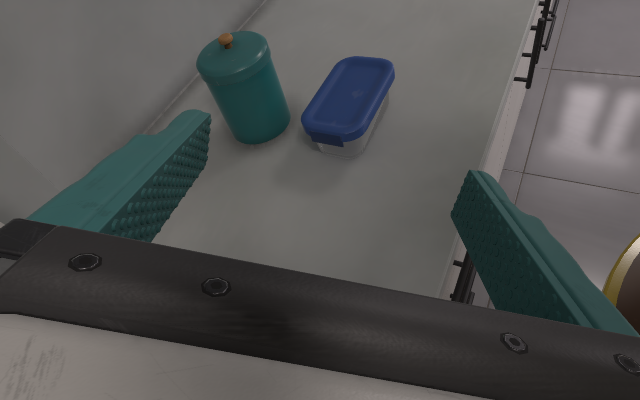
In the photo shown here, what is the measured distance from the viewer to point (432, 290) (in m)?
0.479

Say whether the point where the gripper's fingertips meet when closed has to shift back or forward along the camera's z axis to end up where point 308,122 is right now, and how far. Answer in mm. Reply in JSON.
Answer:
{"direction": "forward", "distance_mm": 413}

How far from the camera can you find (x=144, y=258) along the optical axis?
0.071 m

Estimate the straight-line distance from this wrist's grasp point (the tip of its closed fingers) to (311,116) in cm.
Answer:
43.8

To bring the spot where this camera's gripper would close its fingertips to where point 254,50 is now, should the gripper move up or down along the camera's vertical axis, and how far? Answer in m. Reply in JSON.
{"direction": "up", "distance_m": 0.197}

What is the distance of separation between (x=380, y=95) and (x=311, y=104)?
0.100m

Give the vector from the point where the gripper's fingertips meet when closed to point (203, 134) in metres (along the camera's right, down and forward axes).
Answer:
(-0.053, -0.012, -0.017)

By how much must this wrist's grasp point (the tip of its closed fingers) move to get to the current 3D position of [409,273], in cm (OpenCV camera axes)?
(9.8, 10.0, 31.3)

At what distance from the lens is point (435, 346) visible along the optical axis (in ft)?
0.220

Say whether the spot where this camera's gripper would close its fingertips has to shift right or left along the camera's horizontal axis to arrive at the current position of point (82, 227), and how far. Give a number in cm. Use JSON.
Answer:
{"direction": "left", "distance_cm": 5.8}

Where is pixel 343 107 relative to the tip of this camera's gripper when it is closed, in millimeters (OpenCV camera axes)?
(26, -118, 423)

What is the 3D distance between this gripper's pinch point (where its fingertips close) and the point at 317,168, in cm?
45.0

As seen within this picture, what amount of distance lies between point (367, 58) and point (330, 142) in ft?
0.543

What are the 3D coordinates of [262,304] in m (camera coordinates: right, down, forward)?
(-0.009, 0.016, 0.067)

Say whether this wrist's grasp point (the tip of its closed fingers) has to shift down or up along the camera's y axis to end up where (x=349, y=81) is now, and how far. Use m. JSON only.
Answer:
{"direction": "up", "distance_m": 0.164}

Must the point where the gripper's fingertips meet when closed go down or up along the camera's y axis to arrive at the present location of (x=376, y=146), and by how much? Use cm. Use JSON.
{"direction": "up", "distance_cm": 6.5}

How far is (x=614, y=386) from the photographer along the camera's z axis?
0.222 feet

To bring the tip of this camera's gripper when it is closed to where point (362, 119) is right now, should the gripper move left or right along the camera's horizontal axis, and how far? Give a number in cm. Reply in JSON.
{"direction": "right", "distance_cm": 5.1}

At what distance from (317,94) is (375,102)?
3.60 inches

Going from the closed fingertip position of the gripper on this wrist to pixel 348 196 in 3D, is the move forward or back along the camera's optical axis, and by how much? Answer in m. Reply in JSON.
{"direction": "forward", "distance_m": 0.403}
